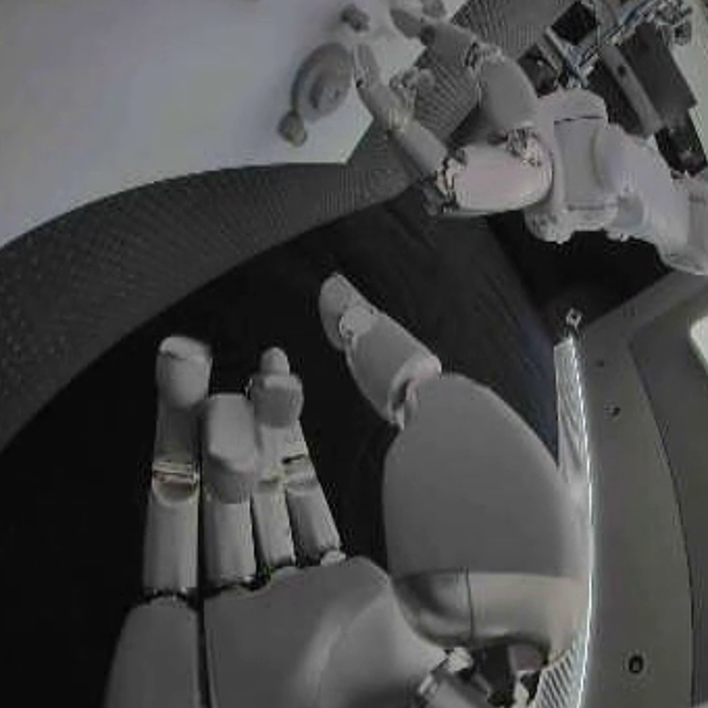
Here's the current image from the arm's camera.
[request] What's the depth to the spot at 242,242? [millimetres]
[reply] It's 322mm away.
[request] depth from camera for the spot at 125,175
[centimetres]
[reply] It's 12.7cm away.
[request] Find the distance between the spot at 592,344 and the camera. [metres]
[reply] The camera is 2.261m from the spot at 592,344.
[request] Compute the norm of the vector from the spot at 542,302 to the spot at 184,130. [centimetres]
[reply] Somewhere around 326.8cm.
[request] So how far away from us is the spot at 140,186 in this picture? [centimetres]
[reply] 14.6cm from the camera.
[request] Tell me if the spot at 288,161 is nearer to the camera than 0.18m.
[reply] no
